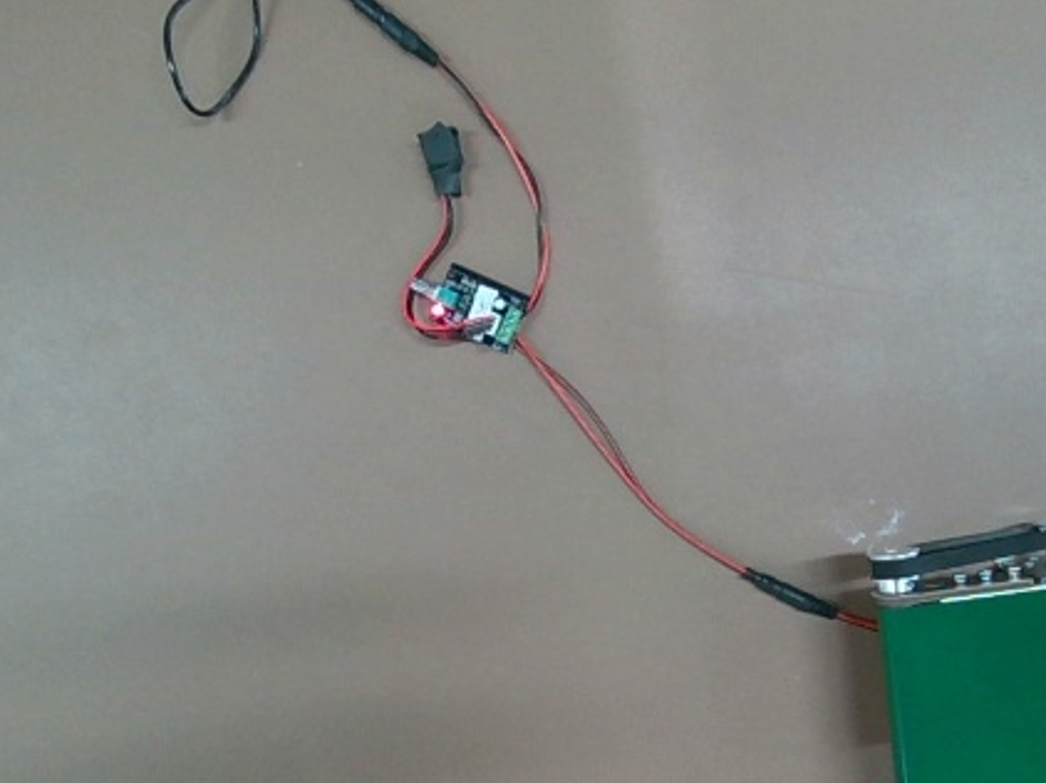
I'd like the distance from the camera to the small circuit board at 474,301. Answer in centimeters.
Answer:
54.2 centimeters.
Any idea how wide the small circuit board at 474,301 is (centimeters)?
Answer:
4.8 centimeters.
